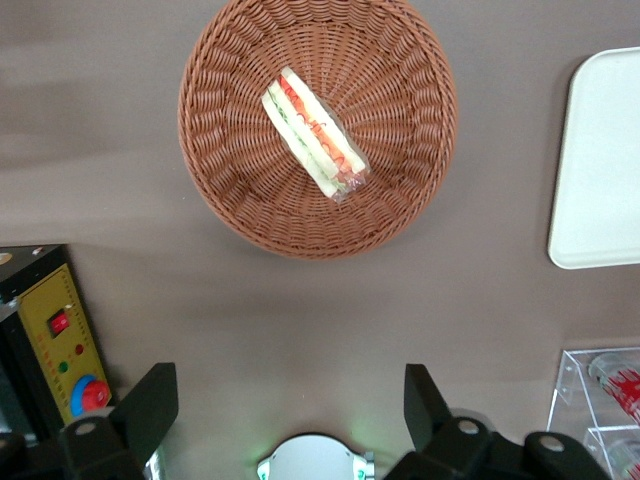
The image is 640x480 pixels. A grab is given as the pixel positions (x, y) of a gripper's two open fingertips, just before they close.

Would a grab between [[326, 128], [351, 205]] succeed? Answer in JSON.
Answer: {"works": false, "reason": "slips"}

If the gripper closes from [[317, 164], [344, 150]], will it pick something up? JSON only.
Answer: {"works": false, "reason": "too_narrow"}

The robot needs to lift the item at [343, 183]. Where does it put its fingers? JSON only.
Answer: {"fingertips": [[302, 177], [360, 136]]}

